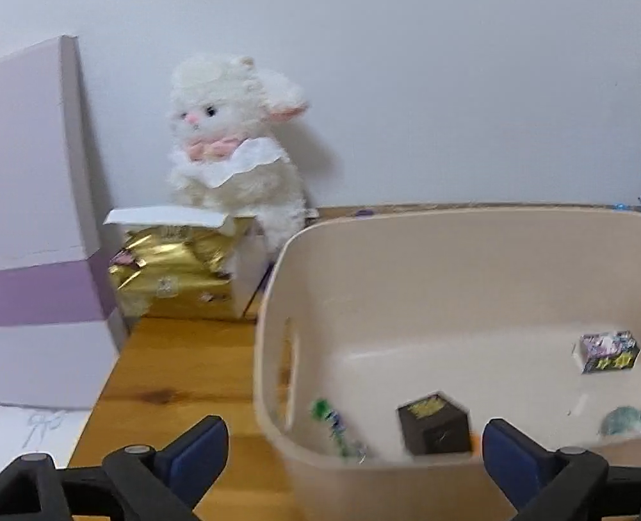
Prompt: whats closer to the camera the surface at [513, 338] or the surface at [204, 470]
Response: the surface at [204, 470]

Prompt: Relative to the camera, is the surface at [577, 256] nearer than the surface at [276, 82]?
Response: yes

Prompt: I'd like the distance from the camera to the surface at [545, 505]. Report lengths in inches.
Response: about 2.7 inches

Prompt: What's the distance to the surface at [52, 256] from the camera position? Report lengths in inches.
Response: about 22.4 inches

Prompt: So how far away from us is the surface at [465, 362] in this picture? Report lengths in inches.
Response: about 14.1 inches

